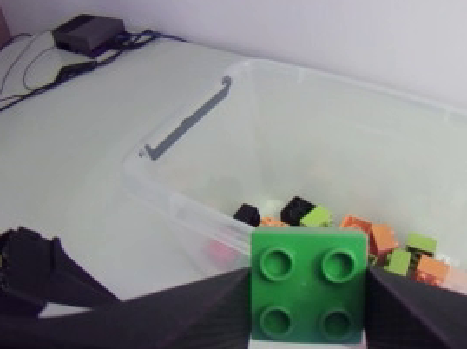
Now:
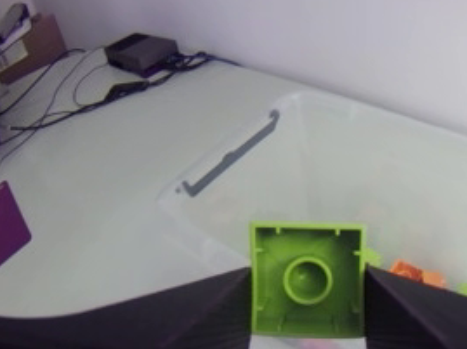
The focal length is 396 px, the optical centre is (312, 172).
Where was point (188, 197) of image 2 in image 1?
[150, 160]
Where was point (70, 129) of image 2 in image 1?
[21, 112]
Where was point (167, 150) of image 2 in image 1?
[120, 125]
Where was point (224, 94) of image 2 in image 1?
[173, 69]
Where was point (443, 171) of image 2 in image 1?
[387, 126]
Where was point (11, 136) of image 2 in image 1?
out of view
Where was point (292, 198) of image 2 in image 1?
[245, 161]
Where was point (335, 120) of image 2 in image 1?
[285, 84]
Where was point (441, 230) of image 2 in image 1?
[388, 183]
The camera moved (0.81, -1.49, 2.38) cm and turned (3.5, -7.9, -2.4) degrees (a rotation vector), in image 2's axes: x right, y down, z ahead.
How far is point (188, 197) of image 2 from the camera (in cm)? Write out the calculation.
Match in image 1: (150, 160)
Lens distortion: too large to triangulate
Estimated depth ~ 30.1 cm
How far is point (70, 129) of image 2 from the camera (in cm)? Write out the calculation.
Match in image 1: (21, 112)
Lens distortion: too large to triangulate
Estimated depth ~ 75.2 cm
